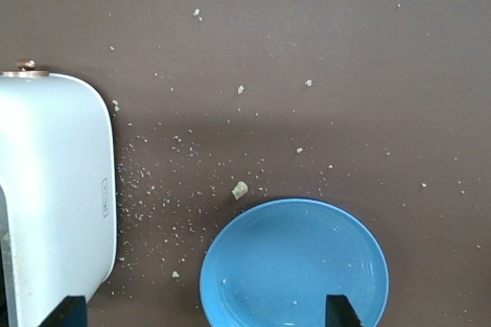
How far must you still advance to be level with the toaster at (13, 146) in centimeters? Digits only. 10.3
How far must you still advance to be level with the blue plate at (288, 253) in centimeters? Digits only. 26.5
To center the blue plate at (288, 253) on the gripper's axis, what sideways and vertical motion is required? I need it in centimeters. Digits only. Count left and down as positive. (-6.9, 7.2)
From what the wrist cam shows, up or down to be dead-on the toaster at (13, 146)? up
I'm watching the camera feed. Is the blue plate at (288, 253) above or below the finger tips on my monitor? above
